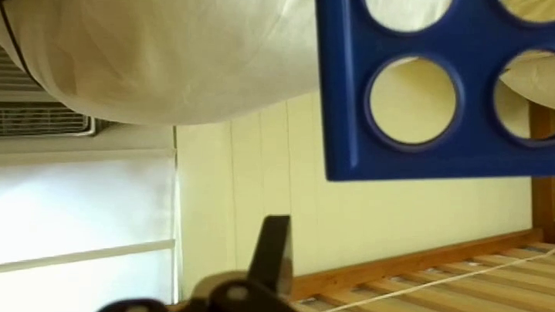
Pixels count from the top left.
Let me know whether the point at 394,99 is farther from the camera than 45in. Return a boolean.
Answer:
True
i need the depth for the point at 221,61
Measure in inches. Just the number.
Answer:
19.3
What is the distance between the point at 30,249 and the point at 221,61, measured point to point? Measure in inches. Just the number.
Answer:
34.4
